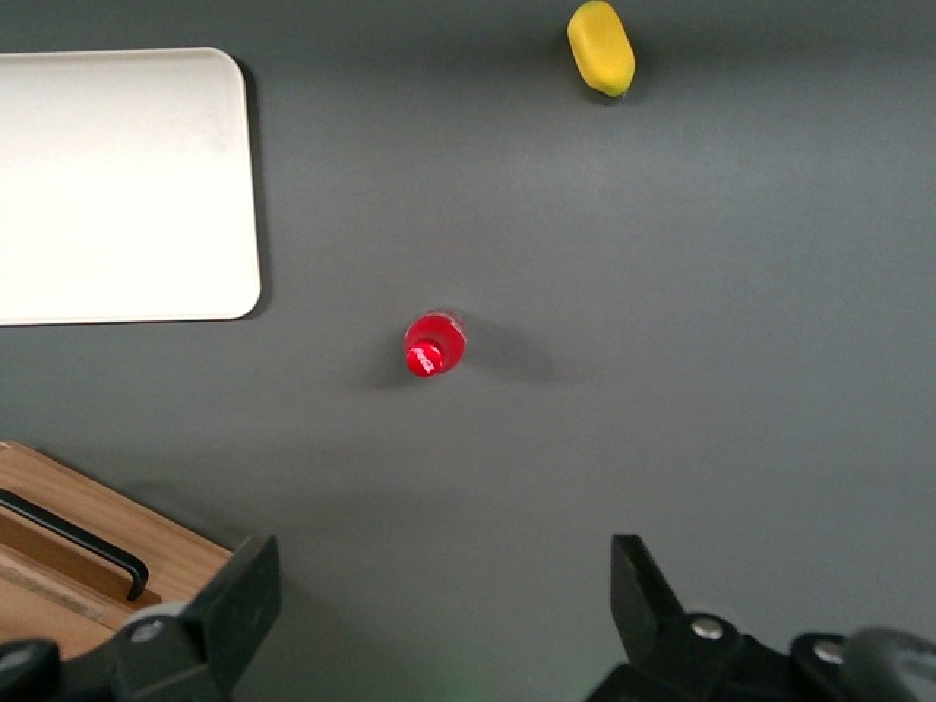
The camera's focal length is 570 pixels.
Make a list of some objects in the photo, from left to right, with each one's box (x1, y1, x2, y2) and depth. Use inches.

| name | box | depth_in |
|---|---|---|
| white tray | [0, 48, 260, 325] | 22.7 |
| wooden drawer box | [0, 442, 231, 658] | 18.9 |
| red bottle | [404, 310, 467, 377] | 17.1 |
| yellow mango | [567, 0, 636, 97] | 19.5 |

